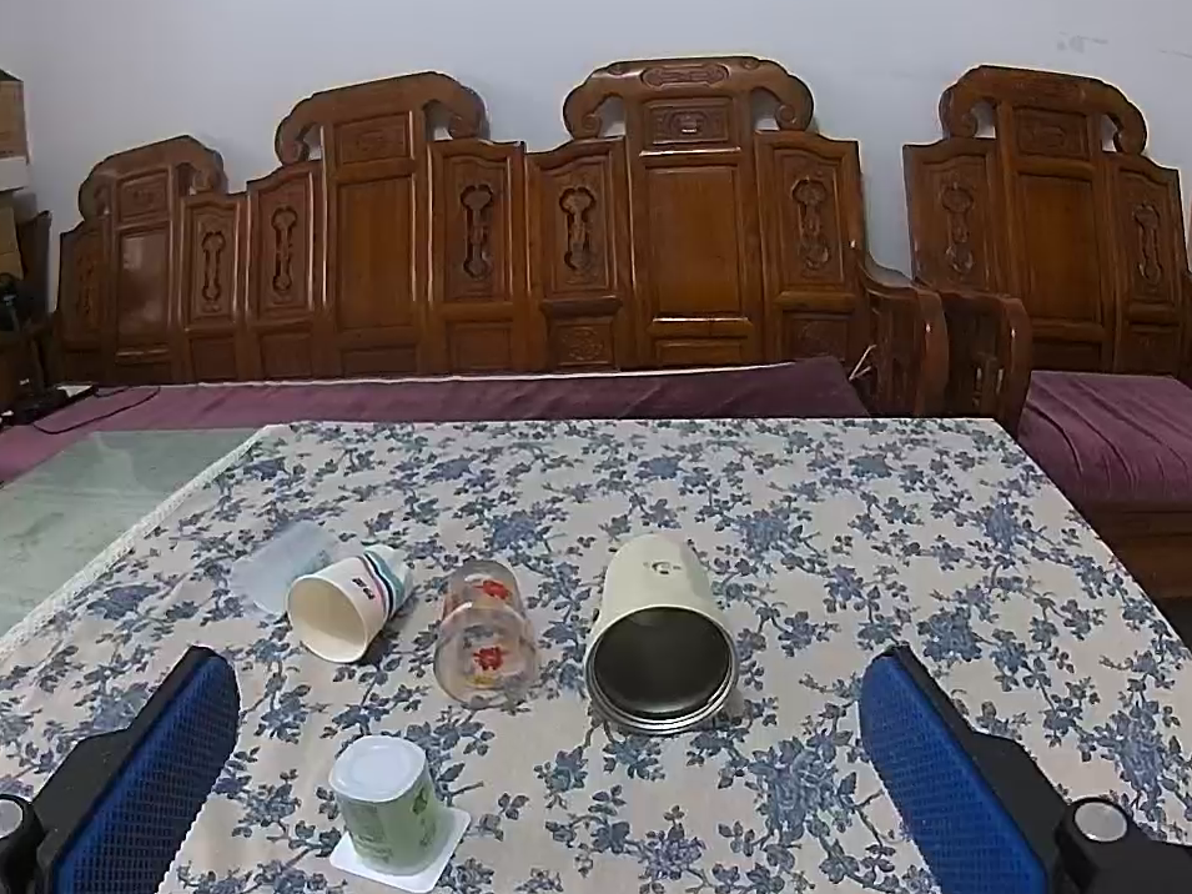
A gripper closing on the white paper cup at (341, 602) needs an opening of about 6.2 centimeters.
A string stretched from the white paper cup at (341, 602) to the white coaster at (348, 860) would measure 20.0 centimeters.
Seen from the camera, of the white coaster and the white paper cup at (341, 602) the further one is the white paper cup.
